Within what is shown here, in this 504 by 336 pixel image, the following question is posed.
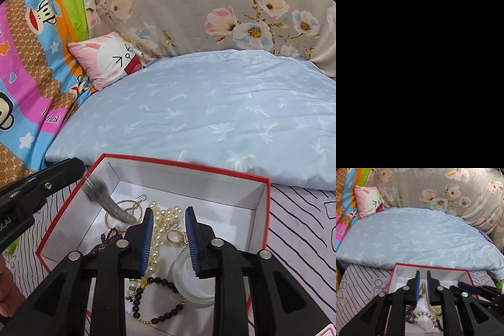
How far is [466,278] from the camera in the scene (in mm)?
219

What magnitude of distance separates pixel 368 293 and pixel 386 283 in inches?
2.83

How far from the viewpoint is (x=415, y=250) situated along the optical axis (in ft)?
1.018

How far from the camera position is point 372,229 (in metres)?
0.388

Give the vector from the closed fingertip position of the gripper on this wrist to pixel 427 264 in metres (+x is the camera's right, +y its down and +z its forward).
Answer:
(0.021, 0.008, 0.133)

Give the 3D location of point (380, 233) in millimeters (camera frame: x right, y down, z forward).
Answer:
(-205, -94, 366)

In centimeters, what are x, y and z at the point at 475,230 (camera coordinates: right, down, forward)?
(68.9, -27.2, 79.5)

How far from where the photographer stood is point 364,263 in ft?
0.758

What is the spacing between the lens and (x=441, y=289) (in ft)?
0.244

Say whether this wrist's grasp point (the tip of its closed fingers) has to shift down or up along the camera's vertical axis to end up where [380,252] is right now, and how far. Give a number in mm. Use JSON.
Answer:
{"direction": "up", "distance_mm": 34}

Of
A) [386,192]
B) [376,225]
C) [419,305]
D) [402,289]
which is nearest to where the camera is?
[402,289]

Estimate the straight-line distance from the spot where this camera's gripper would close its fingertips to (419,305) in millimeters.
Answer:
124

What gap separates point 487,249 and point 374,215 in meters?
1.017

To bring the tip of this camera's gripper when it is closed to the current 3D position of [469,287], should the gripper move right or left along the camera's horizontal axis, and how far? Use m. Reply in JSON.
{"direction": "right", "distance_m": 0.106}

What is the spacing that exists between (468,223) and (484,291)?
1.078m

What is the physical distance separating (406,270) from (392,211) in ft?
2.378

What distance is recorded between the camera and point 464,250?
37.9 cm

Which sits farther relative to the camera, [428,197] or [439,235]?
[428,197]

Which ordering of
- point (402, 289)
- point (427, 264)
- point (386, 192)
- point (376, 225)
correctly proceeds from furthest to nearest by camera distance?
1. point (386, 192)
2. point (376, 225)
3. point (427, 264)
4. point (402, 289)

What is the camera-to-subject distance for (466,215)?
33.70 inches

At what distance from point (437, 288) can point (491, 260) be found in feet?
1.650

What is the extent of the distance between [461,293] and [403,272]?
0.632 feet

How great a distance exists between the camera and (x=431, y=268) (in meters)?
0.220

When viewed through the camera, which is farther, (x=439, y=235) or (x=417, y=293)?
(x=439, y=235)

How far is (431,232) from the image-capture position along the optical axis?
18.21 inches

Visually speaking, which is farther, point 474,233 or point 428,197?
point 428,197

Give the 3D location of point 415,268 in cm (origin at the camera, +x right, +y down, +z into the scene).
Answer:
(-1.3, 4.6, 21.9)
